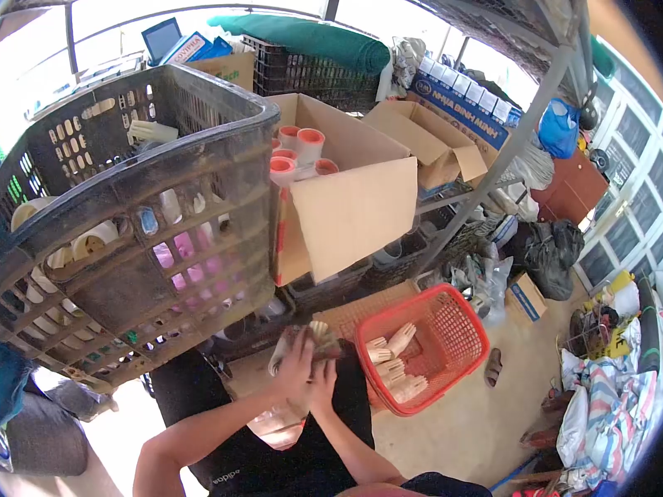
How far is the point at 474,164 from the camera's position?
545 mm

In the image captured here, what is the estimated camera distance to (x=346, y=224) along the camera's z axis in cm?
30.9

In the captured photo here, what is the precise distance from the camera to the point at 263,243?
11.13 inches

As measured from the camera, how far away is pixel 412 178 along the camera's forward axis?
0.375 meters

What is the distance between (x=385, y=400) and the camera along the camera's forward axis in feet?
1.891

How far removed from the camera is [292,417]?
0.878 meters

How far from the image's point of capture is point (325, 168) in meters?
0.484

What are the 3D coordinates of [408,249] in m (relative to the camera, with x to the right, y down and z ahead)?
(0.349, 0.004, 1.135)

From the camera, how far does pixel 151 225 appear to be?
0.518 ft

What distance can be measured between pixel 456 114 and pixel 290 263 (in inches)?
29.08

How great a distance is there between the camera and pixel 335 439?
411 millimetres

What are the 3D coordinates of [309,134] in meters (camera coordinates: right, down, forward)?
(-0.039, -0.224, 0.465)

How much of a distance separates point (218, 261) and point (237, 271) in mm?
41

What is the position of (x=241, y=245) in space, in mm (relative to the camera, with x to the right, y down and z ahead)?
(-92, -3, 253)

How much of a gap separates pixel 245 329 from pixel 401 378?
55.3 centimetres
